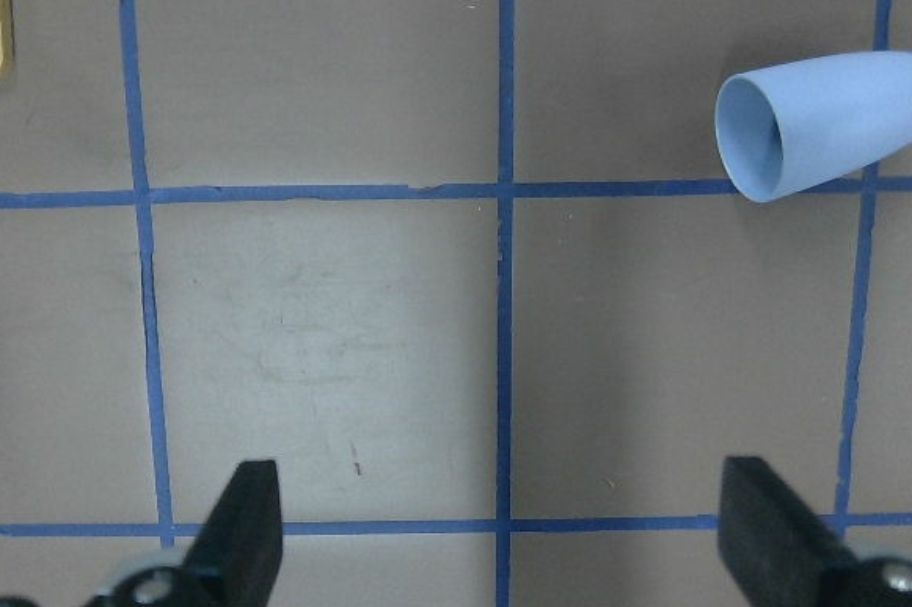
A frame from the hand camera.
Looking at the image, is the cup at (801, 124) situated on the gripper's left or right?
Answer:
right
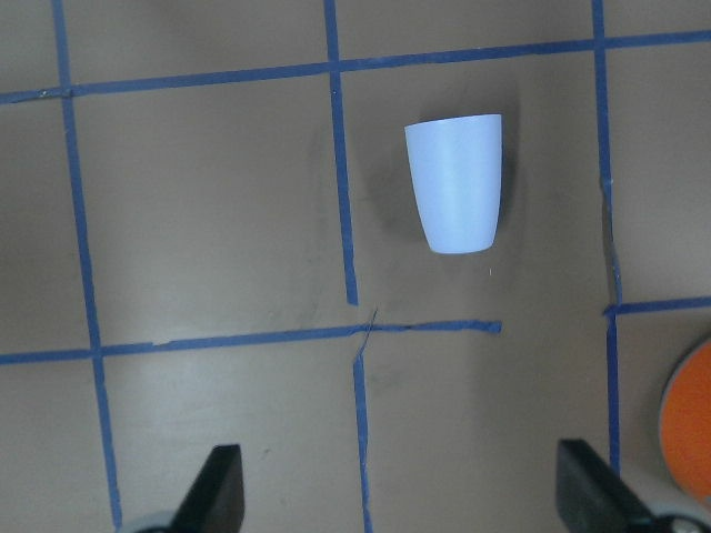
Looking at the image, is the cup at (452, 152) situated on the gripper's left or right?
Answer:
right
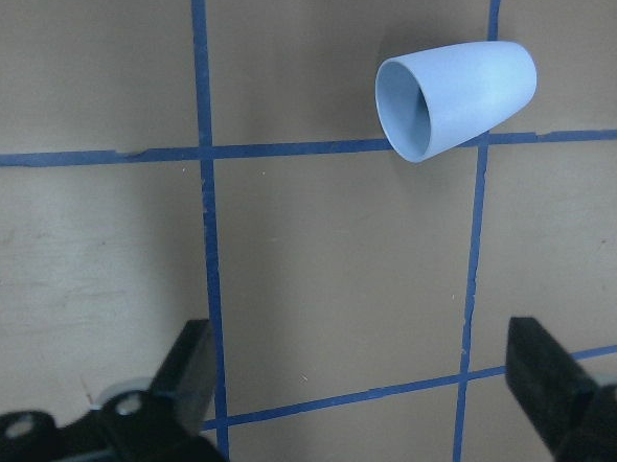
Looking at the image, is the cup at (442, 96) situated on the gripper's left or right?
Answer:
right
